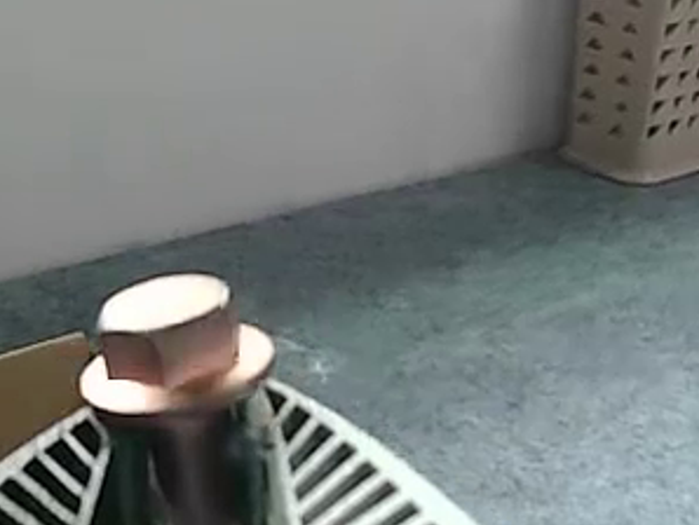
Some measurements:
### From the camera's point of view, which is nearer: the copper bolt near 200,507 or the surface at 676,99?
The copper bolt near 200,507

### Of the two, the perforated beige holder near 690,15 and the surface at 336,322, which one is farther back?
The perforated beige holder near 690,15

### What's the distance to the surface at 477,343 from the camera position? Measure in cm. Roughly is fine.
46 cm

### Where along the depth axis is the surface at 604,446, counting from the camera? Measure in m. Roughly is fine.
0.41 m

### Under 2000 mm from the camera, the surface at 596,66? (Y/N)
Y

